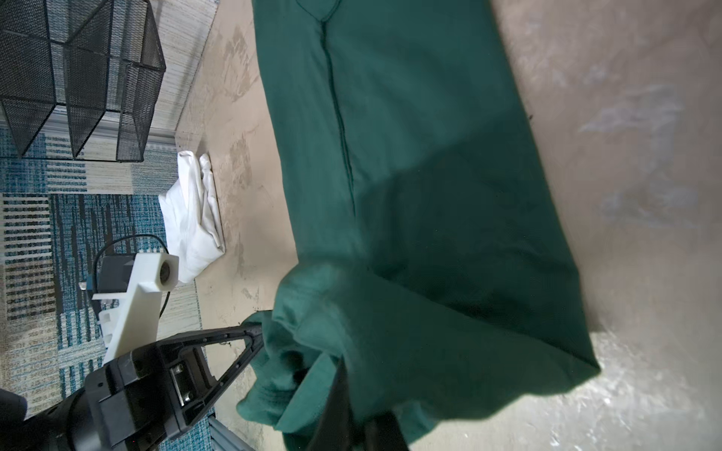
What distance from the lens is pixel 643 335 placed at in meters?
0.114

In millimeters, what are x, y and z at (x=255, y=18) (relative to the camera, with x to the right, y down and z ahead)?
(-122, -230, 305)

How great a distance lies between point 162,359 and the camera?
198 millimetres

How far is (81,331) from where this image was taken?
1.810 ft

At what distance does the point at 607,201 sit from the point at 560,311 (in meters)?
0.055

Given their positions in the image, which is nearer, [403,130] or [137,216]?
[403,130]

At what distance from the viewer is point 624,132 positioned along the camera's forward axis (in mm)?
114

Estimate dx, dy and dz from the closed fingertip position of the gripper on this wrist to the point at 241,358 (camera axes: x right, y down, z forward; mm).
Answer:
(-98, 60, 125)

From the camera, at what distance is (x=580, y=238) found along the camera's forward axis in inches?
5.00

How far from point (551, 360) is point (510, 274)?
0.137 ft

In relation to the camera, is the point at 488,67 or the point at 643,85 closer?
the point at 643,85

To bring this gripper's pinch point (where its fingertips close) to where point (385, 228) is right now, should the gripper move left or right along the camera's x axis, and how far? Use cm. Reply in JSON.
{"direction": "right", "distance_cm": 2.3}

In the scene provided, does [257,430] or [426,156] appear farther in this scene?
[257,430]

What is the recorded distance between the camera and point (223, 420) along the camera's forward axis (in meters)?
0.570

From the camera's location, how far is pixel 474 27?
0.150m

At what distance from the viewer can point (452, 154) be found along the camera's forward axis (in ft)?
0.524

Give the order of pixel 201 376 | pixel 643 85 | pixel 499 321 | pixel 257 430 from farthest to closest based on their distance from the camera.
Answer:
pixel 257 430 > pixel 201 376 > pixel 499 321 > pixel 643 85

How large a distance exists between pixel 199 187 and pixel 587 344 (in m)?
0.571

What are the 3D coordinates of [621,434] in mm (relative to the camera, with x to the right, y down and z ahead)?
(128, 96, 122)

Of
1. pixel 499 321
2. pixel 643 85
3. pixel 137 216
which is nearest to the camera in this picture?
pixel 643 85

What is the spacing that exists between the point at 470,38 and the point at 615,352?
173 mm

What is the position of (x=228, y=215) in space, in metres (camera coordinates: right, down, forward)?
(-0.234, -0.011, 0.464)

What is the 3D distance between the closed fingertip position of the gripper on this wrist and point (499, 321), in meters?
0.099

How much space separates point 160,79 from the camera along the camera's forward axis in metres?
0.411

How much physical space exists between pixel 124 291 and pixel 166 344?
0.190 feet

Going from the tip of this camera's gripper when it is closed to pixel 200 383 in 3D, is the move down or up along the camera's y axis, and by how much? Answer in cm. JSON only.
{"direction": "down", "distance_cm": 7.5}

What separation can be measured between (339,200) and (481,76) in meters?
0.134
